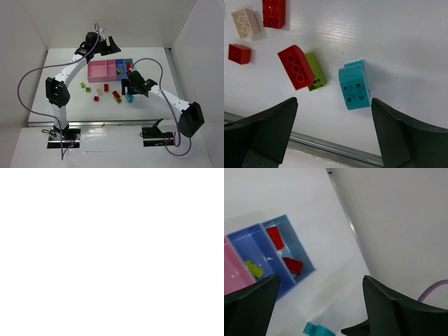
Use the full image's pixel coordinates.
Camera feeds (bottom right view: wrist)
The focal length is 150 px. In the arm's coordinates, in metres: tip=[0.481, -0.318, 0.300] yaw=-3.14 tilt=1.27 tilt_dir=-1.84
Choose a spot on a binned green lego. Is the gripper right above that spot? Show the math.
Binned green lego: pixel (254, 268)
Going straight down, the gripper lands at: (245, 293)
Offset right in the image ≈ 0.003 m
Offset up in the image ≈ 0.053 m
Image right, in the arm's axes = (cos(yaw), sin(yaw)) = (cos(-3.14), sin(-3.14)) = (-1.000, -0.002)
Image up, in the arm's axes = (-sin(yaw), cos(yaw)) = (0.002, -1.000)
Move = offset right × image right + offset up × image up = 0.003 × (-1.000, -0.002) + 0.053 × (0.002, -1.000) = (-0.003, -0.053) m
Target = tip + move = (0.481, -0.318) + (-0.003, -0.053) = (0.478, -0.371) m
Length of the move = √((-0.003)² + (-0.053)²) = 0.053 m
Lined up (within 0.02 m)? 0.053 ≥ 0.02, so no
